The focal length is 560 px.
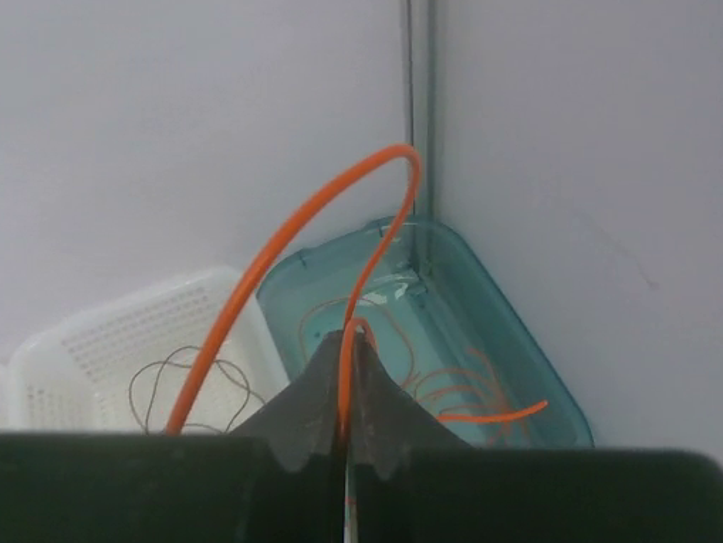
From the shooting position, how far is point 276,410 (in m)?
0.089

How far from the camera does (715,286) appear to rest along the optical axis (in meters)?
0.302

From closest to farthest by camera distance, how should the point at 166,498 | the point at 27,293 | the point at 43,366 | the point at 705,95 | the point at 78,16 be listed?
the point at 166,498, the point at 705,95, the point at 78,16, the point at 27,293, the point at 43,366

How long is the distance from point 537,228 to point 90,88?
0.367 meters

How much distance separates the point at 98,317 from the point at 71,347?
0.159ft

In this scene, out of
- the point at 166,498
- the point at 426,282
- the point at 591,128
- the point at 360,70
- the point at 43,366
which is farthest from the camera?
the point at 426,282

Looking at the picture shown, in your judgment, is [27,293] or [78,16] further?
[27,293]

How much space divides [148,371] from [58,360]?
9.9cm

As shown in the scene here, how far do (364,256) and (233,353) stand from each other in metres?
0.199

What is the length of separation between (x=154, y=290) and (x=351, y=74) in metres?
0.312

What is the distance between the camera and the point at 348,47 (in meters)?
0.477

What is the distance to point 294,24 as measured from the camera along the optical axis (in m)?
0.441

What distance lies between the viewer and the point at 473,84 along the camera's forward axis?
1.526 ft

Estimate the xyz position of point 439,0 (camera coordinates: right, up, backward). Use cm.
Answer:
(6.3, 22.0, -45.6)

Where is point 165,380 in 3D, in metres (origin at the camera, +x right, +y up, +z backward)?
(-0.233, -0.129, -0.647)

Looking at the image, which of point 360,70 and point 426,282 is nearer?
point 360,70

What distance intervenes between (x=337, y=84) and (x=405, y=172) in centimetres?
15.6

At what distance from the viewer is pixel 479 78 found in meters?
0.452

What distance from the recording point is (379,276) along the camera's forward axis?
71.7 cm

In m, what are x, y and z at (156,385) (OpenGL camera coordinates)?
(-0.242, -0.135, -0.644)

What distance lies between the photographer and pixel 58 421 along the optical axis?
1.896ft

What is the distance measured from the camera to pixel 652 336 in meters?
0.370
